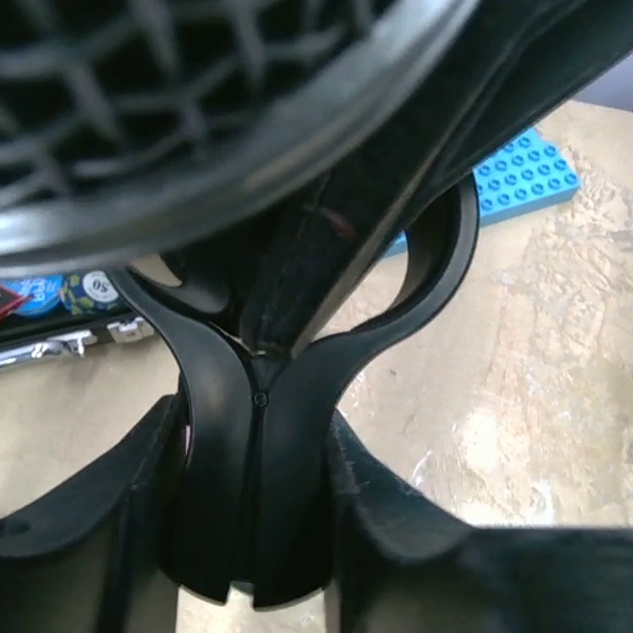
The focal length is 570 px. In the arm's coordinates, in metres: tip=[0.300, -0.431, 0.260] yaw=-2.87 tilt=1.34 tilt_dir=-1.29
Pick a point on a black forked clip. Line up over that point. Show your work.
Black forked clip: pixel (259, 437)
Where the gripper would land: (255, 414)
Offset right in the picture ~ 0.003 m
Offset up in the picture ~ -0.019 m
Picture right, in the arm's axes = (cos(yaw), sin(yaw)) = (cos(-2.87), sin(-2.87)) = (-0.963, -0.268)
Picture up, in the arm's axes = (-sin(yaw), cos(yaw)) = (0.268, -0.963)
Move = offset right * picture right + offset up * picture up = 0.003 * (-0.963, -0.268) + (-0.019) * (0.268, -0.963) = (-0.008, 0.017) m
Target = tip + move = (0.300, -0.431) + (-0.008, 0.017) = (0.292, -0.414) m
Distance to move = sqrt((-0.008)**2 + 0.017**2) = 0.019 m
Already lined up (within 0.02 m)? 0.019 < 0.02, so yes
